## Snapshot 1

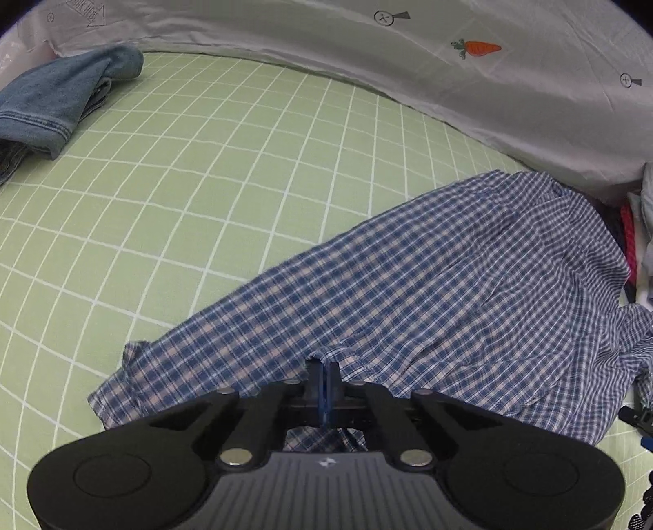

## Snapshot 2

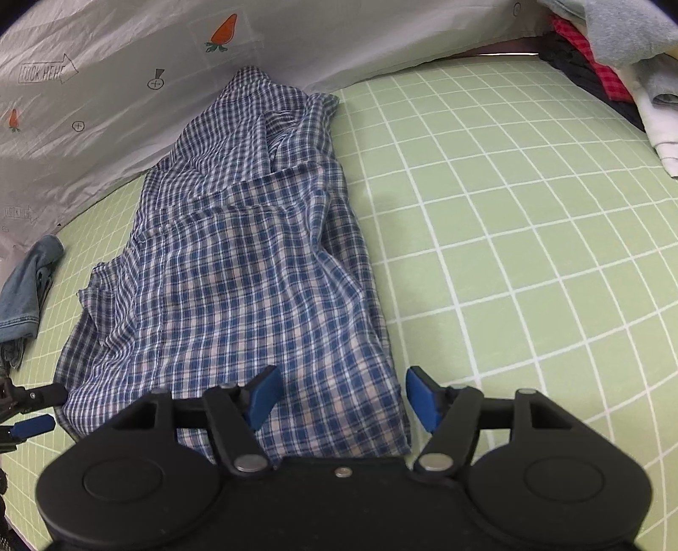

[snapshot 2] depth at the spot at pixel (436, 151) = 26.4 cm
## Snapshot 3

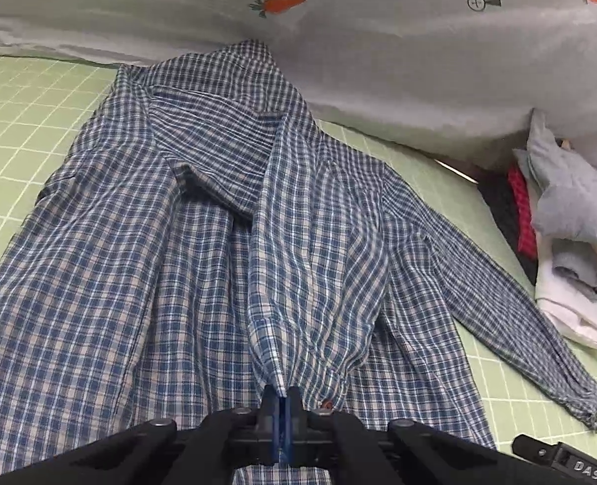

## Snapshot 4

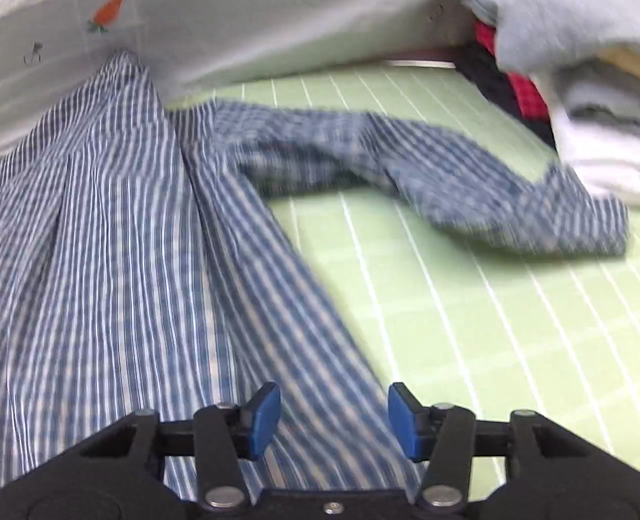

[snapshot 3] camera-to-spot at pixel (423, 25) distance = 43.7 cm
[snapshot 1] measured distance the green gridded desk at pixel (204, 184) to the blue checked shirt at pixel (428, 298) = 21.2 cm
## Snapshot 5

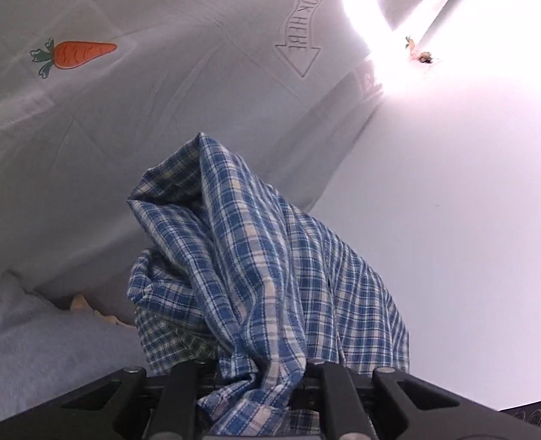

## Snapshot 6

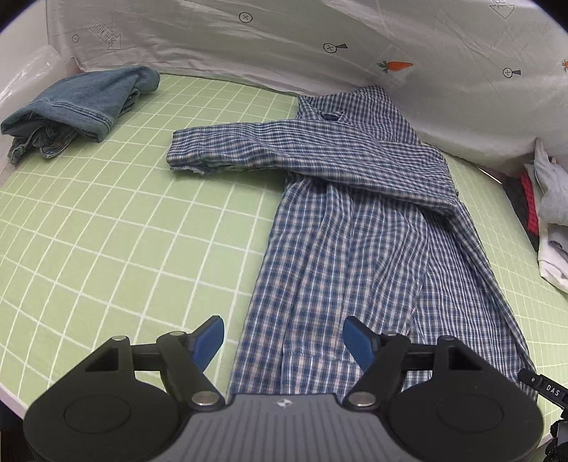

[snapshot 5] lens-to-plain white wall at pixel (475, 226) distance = 35.0 cm
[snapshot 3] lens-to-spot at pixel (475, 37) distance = 44.1 cm
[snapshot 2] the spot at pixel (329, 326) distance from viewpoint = 18.6 cm
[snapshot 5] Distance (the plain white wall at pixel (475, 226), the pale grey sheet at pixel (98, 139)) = 43.4 cm
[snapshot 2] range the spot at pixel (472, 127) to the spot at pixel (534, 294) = 19.5 cm
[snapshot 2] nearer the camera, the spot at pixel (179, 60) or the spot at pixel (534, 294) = the spot at pixel (534, 294)
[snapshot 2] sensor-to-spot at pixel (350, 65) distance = 36.1 cm
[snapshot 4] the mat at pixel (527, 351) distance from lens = 19.2 cm
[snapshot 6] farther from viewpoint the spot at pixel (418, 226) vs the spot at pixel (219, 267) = the spot at pixel (418, 226)
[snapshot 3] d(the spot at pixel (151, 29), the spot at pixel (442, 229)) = 49.6 cm
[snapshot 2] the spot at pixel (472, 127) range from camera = 27.2 cm
